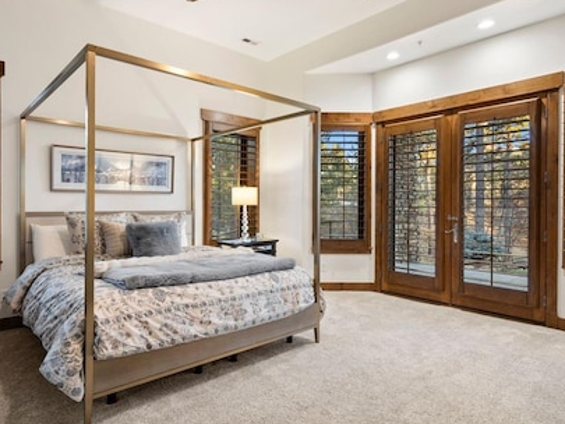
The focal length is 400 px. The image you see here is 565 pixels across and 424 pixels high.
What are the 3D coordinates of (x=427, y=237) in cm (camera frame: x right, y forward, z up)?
(172, 500, -31)

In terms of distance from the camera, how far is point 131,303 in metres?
2.22

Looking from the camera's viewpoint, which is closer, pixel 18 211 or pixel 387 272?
pixel 18 211

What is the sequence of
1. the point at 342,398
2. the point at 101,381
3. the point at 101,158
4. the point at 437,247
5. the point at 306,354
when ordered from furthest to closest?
the point at 437,247 > the point at 101,158 > the point at 306,354 > the point at 342,398 > the point at 101,381

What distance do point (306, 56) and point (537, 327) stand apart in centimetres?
405

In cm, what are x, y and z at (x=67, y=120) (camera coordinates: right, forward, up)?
(-221, 384, 94)

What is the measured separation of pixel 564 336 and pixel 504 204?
134 centimetres

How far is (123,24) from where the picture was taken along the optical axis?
14.0ft

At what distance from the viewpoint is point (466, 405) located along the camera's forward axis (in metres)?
2.46

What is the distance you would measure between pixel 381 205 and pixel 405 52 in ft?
6.16

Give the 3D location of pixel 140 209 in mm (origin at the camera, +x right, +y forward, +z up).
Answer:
(-1670, 4455, 24)

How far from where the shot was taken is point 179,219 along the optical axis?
4460mm

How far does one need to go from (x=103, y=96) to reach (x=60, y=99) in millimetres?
480

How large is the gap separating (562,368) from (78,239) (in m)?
4.03

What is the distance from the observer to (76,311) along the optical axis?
6.80ft

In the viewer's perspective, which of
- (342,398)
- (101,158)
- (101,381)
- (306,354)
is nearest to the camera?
(101,381)

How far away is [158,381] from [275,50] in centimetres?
456

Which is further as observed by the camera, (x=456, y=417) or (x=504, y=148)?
(x=504, y=148)

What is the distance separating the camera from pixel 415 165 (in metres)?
5.11

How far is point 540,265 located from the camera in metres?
4.21

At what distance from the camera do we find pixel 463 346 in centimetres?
348

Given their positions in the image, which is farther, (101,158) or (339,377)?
(101,158)

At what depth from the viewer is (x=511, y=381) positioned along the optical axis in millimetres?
2824
